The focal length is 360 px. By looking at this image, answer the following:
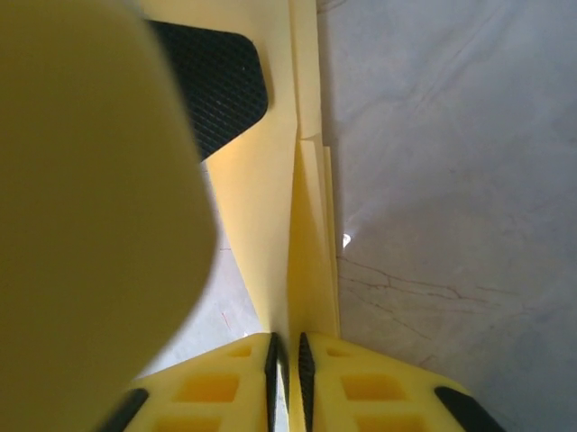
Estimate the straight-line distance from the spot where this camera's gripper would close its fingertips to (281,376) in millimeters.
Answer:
9

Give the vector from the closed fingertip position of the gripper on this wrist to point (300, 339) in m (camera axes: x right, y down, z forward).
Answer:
(0.003, -0.004, -0.004)

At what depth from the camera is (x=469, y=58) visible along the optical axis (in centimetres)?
5.1

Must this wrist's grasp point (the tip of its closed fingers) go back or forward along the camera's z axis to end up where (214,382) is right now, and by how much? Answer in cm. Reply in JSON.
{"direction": "back", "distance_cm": 2.3}

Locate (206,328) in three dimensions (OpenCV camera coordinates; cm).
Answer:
(-2.8, 4.0, 12.7)

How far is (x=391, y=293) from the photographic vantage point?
0.072m

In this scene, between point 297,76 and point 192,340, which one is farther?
point 192,340

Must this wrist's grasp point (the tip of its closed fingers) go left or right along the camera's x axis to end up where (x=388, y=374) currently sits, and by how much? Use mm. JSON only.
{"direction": "right", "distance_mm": 19}

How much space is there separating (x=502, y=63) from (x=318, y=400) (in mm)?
60

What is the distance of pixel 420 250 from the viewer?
65 mm

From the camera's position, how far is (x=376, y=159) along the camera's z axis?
65mm

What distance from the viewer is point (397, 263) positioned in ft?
0.226

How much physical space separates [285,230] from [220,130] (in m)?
0.028

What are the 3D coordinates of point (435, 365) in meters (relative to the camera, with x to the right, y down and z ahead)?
(0.030, 0.030, 0.070)

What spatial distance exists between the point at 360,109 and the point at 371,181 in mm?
13

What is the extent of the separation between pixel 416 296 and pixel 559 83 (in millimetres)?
41

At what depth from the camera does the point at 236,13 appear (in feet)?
0.246

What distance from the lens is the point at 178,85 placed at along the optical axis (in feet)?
0.217

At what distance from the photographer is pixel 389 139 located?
0.204 ft

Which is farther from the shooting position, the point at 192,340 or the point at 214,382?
the point at 192,340

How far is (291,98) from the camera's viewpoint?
7.2 centimetres

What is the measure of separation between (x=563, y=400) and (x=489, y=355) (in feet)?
0.038

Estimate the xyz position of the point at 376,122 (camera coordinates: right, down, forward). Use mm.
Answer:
(16, -17, 63)

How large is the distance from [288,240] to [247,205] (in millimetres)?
15

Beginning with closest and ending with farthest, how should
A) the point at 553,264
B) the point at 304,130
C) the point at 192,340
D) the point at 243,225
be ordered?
1. the point at 553,264
2. the point at 304,130
3. the point at 243,225
4. the point at 192,340

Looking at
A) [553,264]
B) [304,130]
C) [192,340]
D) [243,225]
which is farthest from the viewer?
[192,340]

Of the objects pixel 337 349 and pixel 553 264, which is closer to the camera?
pixel 553 264
